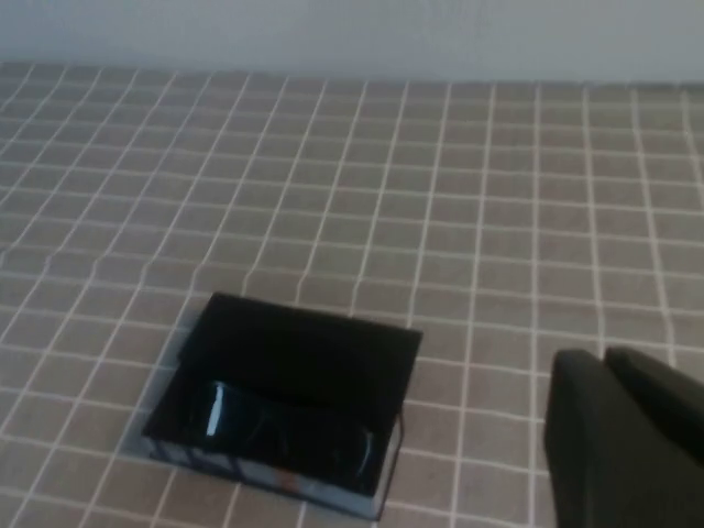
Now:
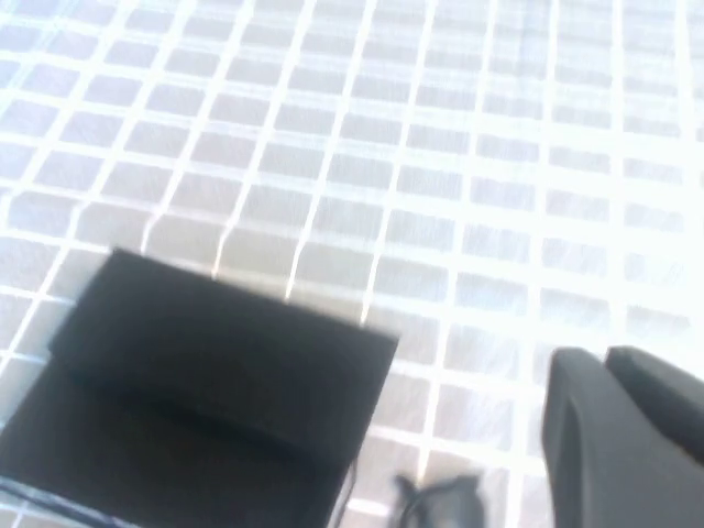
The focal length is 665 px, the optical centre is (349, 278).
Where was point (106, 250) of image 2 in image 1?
[212, 294]
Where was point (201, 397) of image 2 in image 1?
[288, 383]
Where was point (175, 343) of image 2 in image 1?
[267, 348]
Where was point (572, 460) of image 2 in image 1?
on the gripper
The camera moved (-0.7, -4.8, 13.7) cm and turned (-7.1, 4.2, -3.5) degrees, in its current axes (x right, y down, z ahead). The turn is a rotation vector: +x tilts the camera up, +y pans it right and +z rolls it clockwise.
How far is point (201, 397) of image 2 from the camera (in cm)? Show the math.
Match in image 1: (288, 383)
Lens distortion: small
Corrected for the turn = (288, 383) rotated by (7.1, -4.2, 3.5) degrees = (236, 295)
Parallax in y = 295 - 397 = -102 px
Pixels from centre = 295 - 278 = 17 px
Depth = (focal length × move down - pixels from centre × move ahead) / parallax = (665 × (-4.8) - 17 × 13.7) / (-102) = (-3192 - 232.9) / (-102) = -3424.9 / (-102) = 33.6 cm
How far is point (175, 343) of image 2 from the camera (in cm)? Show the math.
Match in image 1: (267, 348)
Lens distortion: small
Corrected for the turn = (267, 348) rotated by (7.1, -4.2, 3.5) degrees = (216, 259)
Parallax in y = 259 - 343 = -84 px
Pixels from centre = 259 - 278 = -19 px
Depth = (focal length × move down - pixels from centre × move ahead) / parallax = (665 × (-4.8) - (-19) × 13.7) / (-84) = (-3192 - (-260.3)) / (-84) = -2931.7 / (-84) = 34.9 cm
